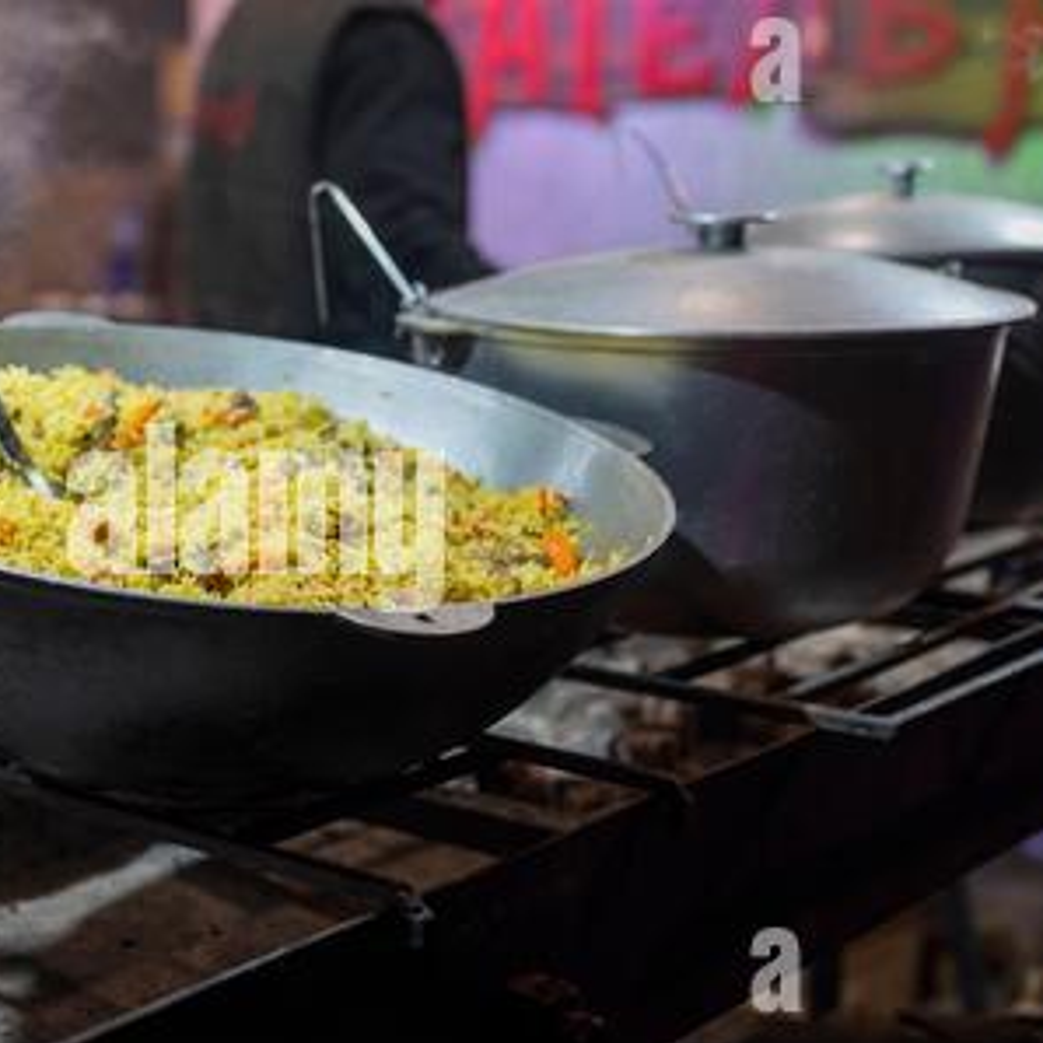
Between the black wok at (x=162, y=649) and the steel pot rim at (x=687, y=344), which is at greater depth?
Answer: steel pot rim
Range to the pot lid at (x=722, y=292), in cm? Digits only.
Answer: 189
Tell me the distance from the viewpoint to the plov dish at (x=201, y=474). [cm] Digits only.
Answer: 168
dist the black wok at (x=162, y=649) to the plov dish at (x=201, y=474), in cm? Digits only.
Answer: 28
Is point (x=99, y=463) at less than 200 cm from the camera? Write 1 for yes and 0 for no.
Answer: 1
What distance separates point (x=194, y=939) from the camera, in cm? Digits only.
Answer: 181
